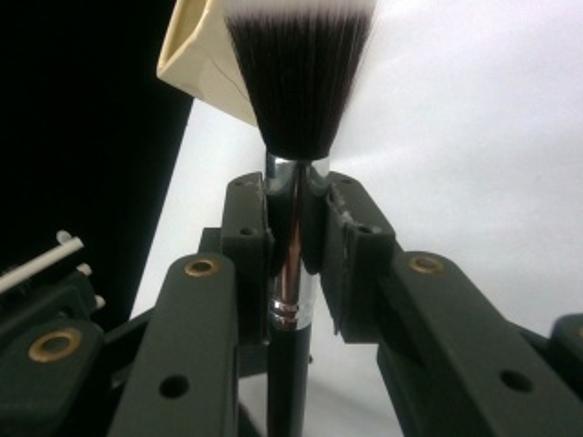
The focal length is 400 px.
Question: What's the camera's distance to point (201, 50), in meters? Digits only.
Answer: 0.217

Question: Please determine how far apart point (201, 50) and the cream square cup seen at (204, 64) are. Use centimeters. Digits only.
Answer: 1.2

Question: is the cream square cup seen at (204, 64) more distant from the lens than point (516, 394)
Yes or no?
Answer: Yes.

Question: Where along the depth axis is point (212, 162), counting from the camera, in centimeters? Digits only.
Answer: 42.0

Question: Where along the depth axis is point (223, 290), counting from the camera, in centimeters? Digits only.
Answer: 6.5

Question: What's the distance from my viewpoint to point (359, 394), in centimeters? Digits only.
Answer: 19.0

